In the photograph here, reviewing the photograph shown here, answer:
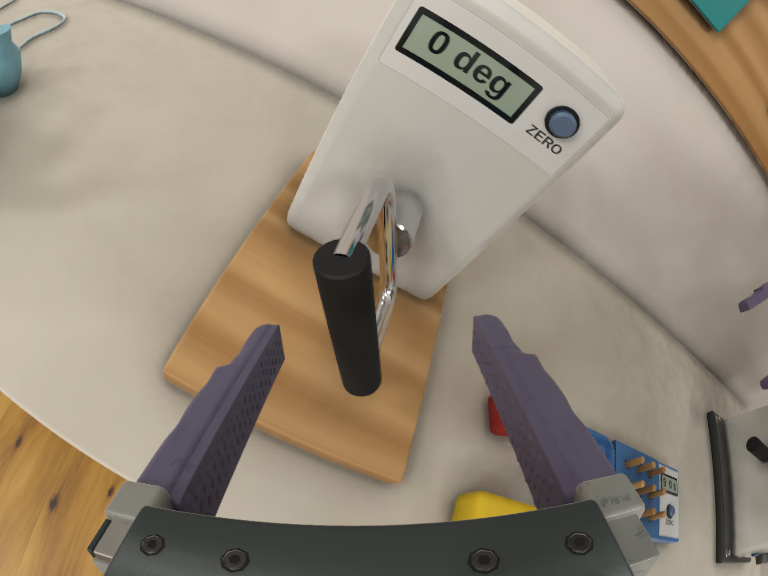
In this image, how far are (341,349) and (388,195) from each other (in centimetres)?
9.6

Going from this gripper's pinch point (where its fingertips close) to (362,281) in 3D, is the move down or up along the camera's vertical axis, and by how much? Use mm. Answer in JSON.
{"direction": "up", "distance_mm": 24}

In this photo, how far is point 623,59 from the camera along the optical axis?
394 millimetres

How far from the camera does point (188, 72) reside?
1.444 ft

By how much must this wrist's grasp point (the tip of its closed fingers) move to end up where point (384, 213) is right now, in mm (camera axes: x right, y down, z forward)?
(3, -70, 89)

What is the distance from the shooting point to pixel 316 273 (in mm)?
184

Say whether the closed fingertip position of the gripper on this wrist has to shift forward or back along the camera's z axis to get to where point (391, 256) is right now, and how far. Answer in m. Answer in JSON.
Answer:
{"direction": "forward", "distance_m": 0.119}

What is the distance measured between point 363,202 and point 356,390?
12.4 cm

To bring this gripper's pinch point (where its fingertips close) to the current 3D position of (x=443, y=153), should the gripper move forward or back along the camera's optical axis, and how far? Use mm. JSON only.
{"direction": "forward", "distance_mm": 95}

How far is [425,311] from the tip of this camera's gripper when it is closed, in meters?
0.226

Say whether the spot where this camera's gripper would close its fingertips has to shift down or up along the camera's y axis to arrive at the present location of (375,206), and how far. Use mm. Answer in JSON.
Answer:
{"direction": "up", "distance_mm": 65}

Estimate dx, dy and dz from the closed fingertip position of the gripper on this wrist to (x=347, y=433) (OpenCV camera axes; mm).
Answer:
(-25, 89, 123)

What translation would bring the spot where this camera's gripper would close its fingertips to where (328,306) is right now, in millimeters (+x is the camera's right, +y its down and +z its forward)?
(-25, -12, 30)

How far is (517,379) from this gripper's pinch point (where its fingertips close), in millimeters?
69

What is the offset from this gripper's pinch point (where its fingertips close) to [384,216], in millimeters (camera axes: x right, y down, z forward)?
(3, -68, 91)

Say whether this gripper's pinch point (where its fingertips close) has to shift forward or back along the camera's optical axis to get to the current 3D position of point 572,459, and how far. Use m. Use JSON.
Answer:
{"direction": "back", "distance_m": 0.090}

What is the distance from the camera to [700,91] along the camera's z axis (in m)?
0.377

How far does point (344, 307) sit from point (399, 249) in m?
0.104

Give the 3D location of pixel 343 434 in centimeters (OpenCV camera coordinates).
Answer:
(-3.1, 11.1, 28.8)

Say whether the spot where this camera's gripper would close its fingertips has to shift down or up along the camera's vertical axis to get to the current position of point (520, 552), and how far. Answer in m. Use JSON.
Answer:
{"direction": "down", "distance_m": 0.018}
